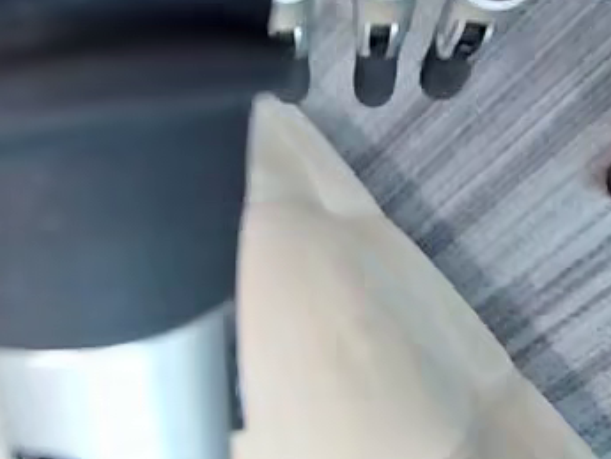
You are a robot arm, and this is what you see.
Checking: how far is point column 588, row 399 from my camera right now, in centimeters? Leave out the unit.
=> 56.4
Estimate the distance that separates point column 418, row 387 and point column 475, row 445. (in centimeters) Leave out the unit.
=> 4.0
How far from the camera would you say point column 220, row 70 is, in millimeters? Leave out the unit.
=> 53
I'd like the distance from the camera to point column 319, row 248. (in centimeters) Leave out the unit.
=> 33.2
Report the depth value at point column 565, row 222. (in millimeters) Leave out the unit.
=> 553
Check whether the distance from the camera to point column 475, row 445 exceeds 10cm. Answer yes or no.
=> Yes
